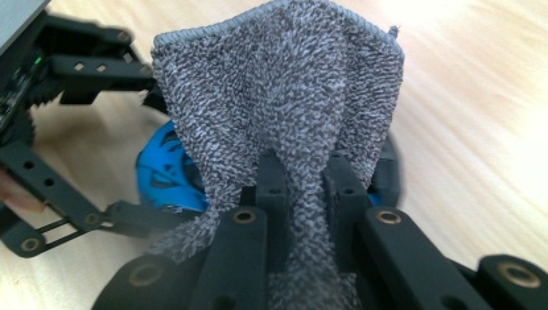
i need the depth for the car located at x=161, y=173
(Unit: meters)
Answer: It's 0.165 meters away.
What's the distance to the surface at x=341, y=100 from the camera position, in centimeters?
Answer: 9.3 centimeters or so.
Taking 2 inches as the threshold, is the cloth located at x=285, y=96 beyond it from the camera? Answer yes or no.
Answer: yes
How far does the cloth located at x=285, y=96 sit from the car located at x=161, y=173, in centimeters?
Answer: Roughly 10.3 centimeters.
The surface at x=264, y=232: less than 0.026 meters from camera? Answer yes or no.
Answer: no
